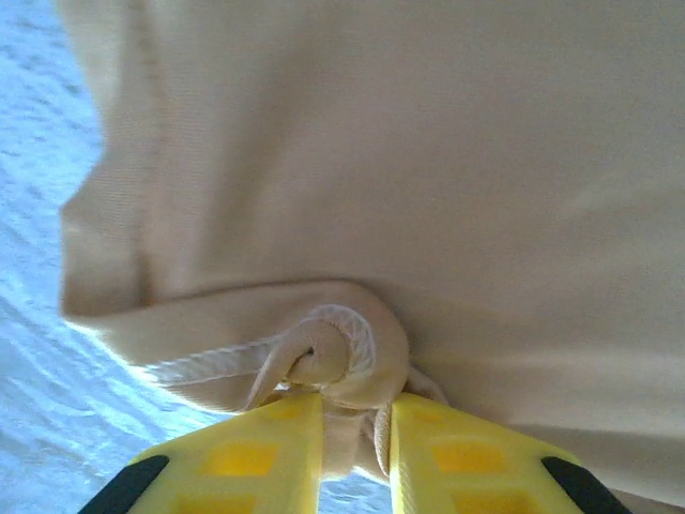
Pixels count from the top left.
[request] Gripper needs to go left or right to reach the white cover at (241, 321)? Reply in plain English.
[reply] Easy: left.
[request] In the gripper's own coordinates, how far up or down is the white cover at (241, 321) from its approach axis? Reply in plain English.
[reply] Move 0.022 metres up.
